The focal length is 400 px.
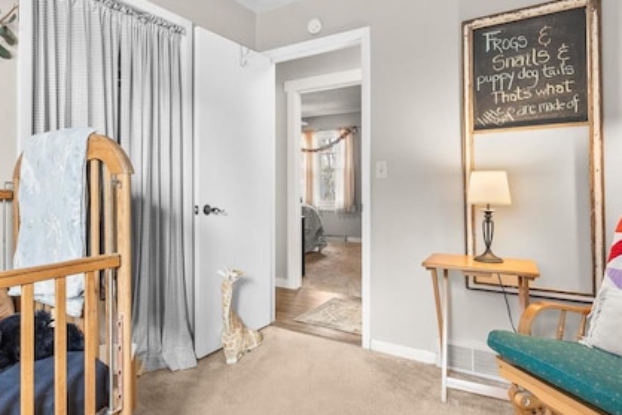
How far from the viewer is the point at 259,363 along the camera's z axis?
242 cm

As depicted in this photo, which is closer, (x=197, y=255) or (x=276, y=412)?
(x=276, y=412)

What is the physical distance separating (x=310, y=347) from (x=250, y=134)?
1.52 meters

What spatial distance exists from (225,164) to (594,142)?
6.64 feet

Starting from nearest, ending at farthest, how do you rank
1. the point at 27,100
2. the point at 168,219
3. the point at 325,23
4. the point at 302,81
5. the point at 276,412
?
the point at 27,100 < the point at 276,412 < the point at 168,219 < the point at 325,23 < the point at 302,81

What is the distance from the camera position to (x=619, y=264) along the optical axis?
1796 mm

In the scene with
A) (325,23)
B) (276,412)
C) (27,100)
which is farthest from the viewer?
(325,23)

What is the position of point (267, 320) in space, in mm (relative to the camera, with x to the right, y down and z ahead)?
(-348, 846, 3050)

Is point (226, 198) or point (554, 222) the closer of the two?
point (554, 222)

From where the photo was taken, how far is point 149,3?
7.09 ft

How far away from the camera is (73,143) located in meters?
1.26

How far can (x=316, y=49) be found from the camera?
2851 millimetres

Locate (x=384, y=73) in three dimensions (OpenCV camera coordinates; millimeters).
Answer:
(457, -863, 2598)

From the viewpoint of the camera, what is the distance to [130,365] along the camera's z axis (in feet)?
3.94

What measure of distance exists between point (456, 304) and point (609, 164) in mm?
1047

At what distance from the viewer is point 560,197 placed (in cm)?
219

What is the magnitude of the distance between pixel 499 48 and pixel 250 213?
1.83m

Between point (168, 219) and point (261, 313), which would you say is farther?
point (261, 313)

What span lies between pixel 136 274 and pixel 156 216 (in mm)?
346

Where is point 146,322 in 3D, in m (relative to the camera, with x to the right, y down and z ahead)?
(-0.94, 0.64, 2.21)

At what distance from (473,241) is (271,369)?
1.36m

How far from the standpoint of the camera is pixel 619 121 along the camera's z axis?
81.5 inches

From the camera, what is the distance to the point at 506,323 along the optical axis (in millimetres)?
2362
